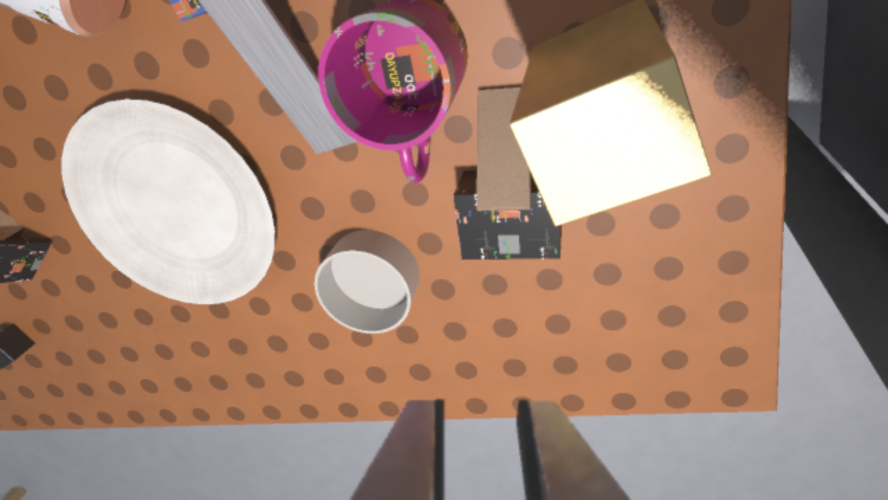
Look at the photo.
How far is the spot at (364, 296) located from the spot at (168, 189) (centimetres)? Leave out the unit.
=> 22
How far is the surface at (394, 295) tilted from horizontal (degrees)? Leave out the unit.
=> 0
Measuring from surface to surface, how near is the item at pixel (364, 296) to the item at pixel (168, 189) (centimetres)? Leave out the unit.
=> 5
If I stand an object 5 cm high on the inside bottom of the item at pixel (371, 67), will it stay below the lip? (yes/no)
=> yes
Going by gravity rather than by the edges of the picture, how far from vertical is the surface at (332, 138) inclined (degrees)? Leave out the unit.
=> 68
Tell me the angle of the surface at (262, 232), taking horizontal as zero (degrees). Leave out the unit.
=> 23
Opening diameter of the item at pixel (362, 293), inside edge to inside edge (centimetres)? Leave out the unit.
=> 9
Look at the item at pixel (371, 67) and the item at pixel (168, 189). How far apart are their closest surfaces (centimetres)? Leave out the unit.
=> 14
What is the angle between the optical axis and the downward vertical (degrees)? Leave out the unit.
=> 33
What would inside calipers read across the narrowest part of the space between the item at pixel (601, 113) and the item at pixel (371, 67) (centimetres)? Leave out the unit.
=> 5
